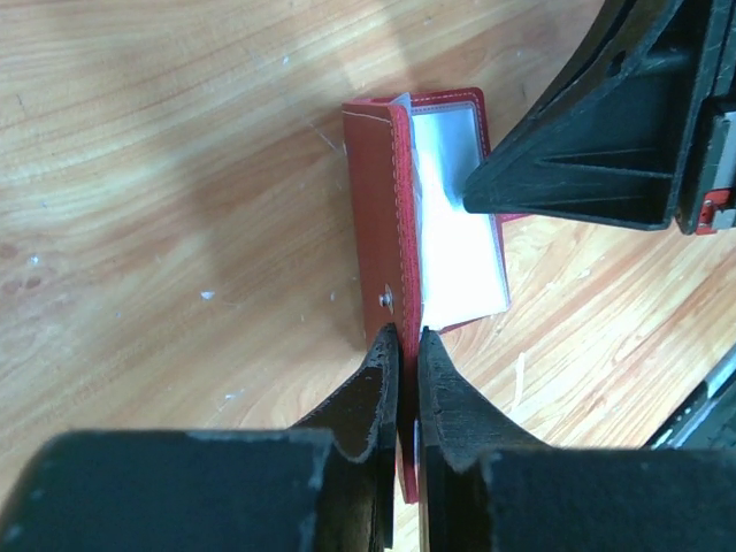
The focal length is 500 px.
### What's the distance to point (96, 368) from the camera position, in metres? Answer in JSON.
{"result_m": 0.173}

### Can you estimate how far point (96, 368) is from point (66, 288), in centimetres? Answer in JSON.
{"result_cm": 2.8}

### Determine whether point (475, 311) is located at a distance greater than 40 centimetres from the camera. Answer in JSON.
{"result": false}

